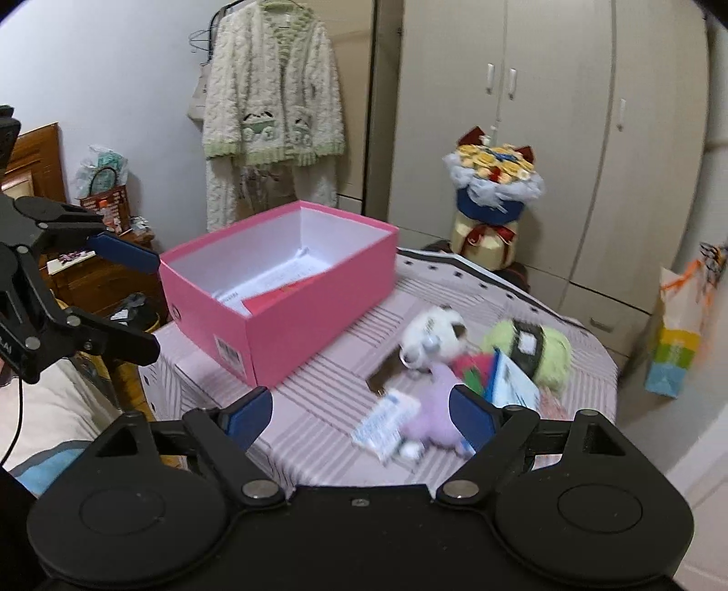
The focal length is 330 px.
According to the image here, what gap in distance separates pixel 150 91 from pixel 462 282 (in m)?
1.527

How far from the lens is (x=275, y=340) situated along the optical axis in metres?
0.341

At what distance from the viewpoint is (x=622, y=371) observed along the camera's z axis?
994 millimetres

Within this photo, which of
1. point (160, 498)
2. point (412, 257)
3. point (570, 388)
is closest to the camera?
point (160, 498)

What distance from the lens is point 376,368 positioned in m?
0.413

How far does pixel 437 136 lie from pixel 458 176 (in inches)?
13.00

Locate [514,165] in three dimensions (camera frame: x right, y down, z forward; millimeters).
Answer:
(394, -382, 742)

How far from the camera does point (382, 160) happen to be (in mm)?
1342

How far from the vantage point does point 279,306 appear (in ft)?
1.071

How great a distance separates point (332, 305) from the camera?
1.339 feet

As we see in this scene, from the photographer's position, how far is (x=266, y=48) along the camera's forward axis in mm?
853

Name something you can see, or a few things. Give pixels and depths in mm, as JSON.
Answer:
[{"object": "knit cardigan", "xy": [273, 113], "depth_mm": 990}, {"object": "barcode label", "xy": [230, 352], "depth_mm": 347}]

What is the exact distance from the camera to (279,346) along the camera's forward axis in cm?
35.0

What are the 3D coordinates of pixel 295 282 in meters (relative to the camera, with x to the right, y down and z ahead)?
(-0.107, -0.052, 0.547)

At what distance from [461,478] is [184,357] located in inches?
16.61

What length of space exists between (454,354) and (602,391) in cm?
24.8

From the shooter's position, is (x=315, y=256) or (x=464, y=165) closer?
(x=315, y=256)

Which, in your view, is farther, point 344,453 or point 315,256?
point 315,256
